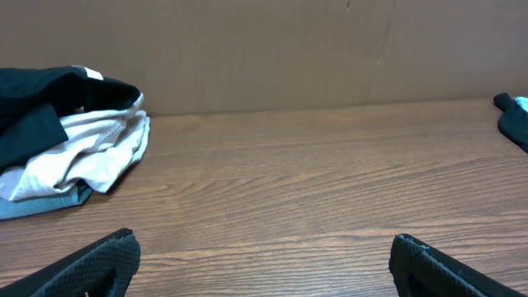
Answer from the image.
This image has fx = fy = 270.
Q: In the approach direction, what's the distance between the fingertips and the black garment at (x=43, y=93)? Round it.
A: 25 centimeters.
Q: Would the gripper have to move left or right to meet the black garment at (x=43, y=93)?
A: Going by the photo, left.
